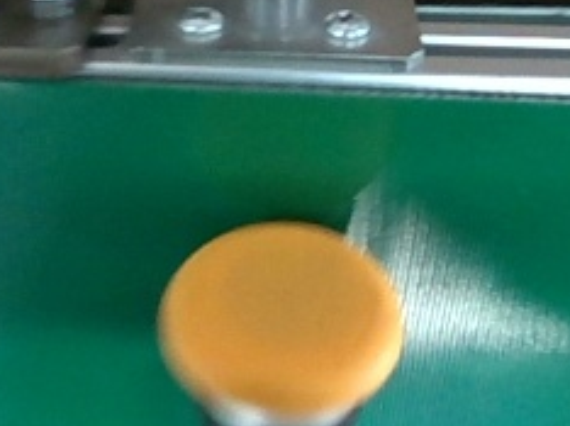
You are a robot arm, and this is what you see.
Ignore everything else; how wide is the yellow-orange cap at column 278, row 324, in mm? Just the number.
41
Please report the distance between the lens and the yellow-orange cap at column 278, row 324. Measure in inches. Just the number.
6.2
